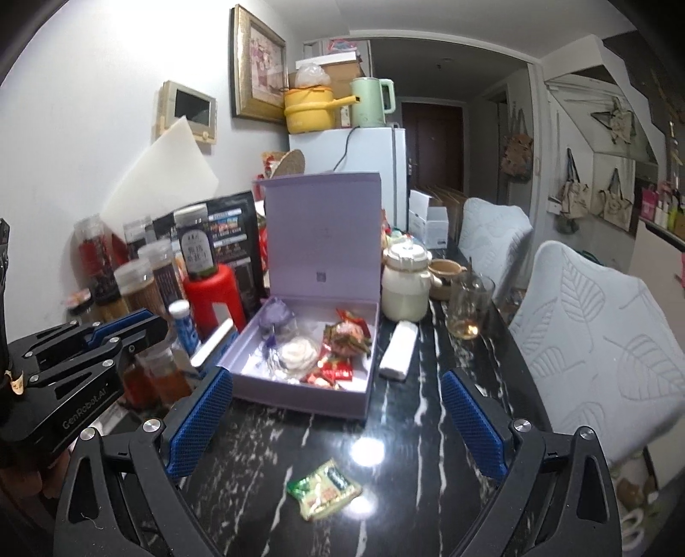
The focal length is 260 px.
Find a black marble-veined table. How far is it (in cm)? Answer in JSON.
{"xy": [398, 493], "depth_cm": 22.6}
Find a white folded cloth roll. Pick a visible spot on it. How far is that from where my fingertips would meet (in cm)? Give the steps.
Where the fingertips would meet: at (339, 364), depth ≈ 12.9 cm
White folded cloth roll: at (398, 349), depth ≈ 41.8 cm
Forward = object depth - fingertip depth = 41.8 - 12.9 = 28.9 cm
Right of the fingertips ≈ 9.9 cm
Down from the fingertips ≈ 5.8 cm
Total distance = √(forward² + right² + down²) = √(28.9² + 9.9² + 5.8²) = 31.1 cm
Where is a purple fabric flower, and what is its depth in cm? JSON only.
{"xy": [276, 312], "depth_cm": 47.3}
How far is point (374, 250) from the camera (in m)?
0.459
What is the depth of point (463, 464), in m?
0.243
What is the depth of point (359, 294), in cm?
48.9
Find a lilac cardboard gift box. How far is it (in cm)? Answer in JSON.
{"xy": [300, 388], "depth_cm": 32.1}
